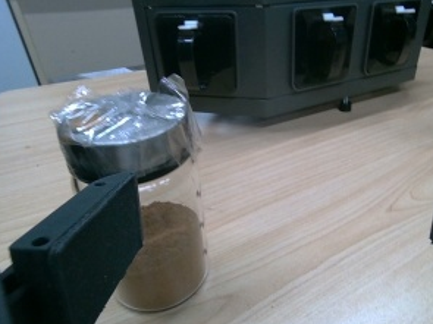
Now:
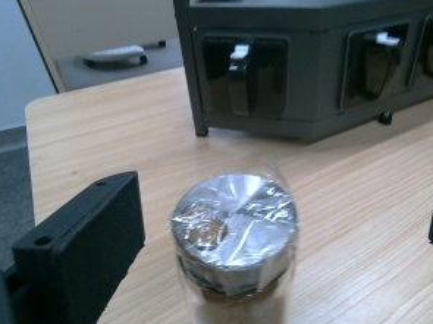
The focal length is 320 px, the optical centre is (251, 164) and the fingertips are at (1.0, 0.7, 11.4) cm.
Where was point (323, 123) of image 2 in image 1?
[277, 101]
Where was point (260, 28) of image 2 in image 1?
[208, 4]
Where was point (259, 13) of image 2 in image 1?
out of view
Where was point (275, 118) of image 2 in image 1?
[228, 95]
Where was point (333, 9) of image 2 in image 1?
out of view
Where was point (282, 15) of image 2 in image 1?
out of view
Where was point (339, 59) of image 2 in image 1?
[287, 36]
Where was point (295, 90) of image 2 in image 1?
[246, 66]
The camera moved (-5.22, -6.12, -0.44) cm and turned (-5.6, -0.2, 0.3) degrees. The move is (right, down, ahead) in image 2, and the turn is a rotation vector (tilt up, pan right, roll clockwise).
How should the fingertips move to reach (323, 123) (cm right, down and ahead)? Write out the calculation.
Same point in image 1: (277, 101)
Lens distortion: small
Without the rotation = (277, 101) rotated by (5.6, 0.2, -0.3) degrees = (278, 68)
Disparity in y = 68 − 123 = -55 px
Pixels from centre = 68 − 164 = -96 px
Depth = (focal length × move down − pixels from centre × move ahead) / disparity = (320 × (-6.12) − (-96) × (-0.44)) / (-55) = (-1958.4 − 42.24) / (-55) = -2000.64 / (-55) = 36.4 cm
Right of the camera = (x − centre x) × depth / focal length = (323 − 251) × 36.4 / 320 = 8.2 cm
Down from the camera = (y − centre y) × depth / focal length = (123 − 164) × 36.4 / 320 = -4.7 cm
From the fingertips = (right, down, depth) − fingertips = (8.2, -4.7, 36.4) − (1.0, 0.7, 11.4) = (7.2, -5.4, 25.0) cm
Would closing now pinch that exact spot? no
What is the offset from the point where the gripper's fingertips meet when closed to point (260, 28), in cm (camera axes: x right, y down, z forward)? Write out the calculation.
Same point in image 1: (208, 4)
Lens distortion: small
Without the rotation = (208, 4) rotated by (5.6, 0.2, -0.3) degrees = (206, -37)
Disparity in y = -37 − 28 = -65 px
Pixels from centre = -37 − 164 = -201 px
Depth = (focal length × move down − pixels from centre × move ahead) / disparity = (320 × (-6.12) − (-201) × (-0.44)) / (-65) = (-1958.4 − 88.44) / (-65) = -2046.84 / (-65) = 31.5 cm
Right of the camera = (x − centre x) × depth / focal length = (260 − 251) × 31.5 / 320 = 0.9 cm
Down from the camera = (y − centre y) × depth / focal length = (28 − 164) × 31.5 / 320 = -13.4 cm
From the fingertips = (right, down, depth) − fingertips = (0.9, -13.4, 31.5) − (1.0, 0.7, 11.4) = (-0.1, -14.1, 20.1) cm
Would closing now pinch that exact spot? no
